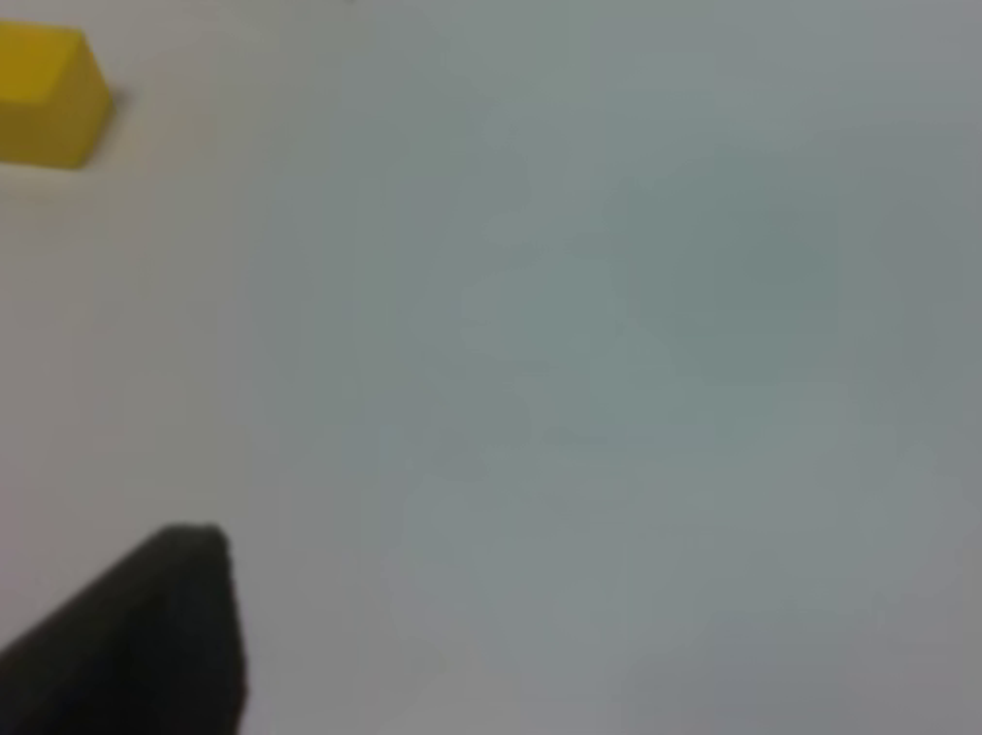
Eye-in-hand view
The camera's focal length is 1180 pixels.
**Question:** In which direction and by how much should the end effector translate sideways to align with the yellow block at pixel x=39, y=90? A rough figure will do.
**Answer:** Roughly 19 cm left for the yellow block at pixel x=39, y=90.

**Question:** Could you estimate how far the yellow block at pixel x=39, y=90 is from the camera? A rough figure will do.
**Answer:** Estimated at 43 cm.

